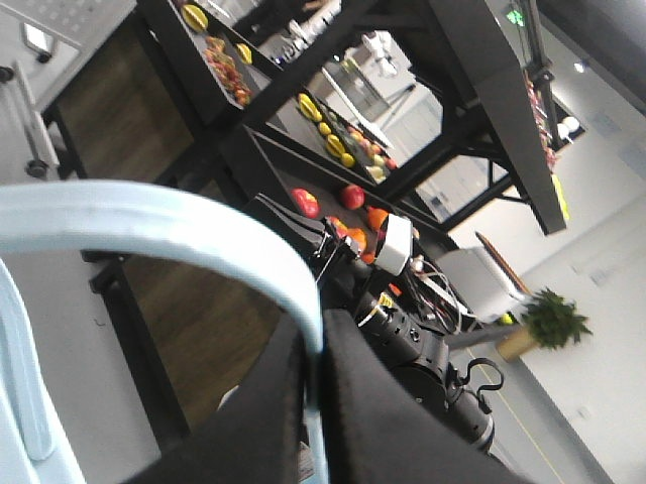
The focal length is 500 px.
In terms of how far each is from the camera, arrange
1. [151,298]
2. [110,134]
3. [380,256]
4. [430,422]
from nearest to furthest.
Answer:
[430,422] < [380,256] < [151,298] < [110,134]

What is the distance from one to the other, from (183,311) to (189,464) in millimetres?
1420

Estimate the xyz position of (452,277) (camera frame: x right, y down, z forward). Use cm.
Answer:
(72.1, 27.4, 253.1)

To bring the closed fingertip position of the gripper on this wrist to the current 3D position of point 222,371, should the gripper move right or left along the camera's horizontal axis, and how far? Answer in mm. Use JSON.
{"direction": "left", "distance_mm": 230}

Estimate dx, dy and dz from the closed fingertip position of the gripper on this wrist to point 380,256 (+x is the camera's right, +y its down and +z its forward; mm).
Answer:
(64, 0, 338)

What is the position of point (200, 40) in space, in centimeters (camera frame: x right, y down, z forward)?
(-38.6, -64.4, 175.6)

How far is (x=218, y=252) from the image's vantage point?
8.3 cm

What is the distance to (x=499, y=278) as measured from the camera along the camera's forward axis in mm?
2419

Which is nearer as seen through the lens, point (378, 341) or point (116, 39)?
point (378, 341)

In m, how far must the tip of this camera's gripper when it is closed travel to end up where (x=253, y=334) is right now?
1.195

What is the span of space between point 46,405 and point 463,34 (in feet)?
3.555

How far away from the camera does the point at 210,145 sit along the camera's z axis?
4.863 ft

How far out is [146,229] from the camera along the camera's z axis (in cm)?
8.0

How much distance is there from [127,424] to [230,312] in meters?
0.441

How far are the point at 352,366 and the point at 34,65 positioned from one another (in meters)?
2.428

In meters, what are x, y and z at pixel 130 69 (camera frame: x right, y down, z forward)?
(-0.614, -0.531, 1.712)

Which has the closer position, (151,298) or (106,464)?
(106,464)

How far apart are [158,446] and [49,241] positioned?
1.537m

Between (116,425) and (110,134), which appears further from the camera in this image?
(110,134)

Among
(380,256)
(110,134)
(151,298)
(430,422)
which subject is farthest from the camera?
(110,134)

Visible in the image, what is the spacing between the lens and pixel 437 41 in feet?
3.652

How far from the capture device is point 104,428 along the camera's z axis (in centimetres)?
133.7

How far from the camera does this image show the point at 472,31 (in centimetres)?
105.4

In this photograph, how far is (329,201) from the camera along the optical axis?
5.796 feet

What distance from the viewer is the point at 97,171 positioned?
1.732 m

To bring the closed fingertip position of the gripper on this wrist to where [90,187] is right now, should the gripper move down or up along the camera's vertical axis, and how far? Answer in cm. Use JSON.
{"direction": "up", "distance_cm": 3.6}

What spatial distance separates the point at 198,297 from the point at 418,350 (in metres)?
1.022
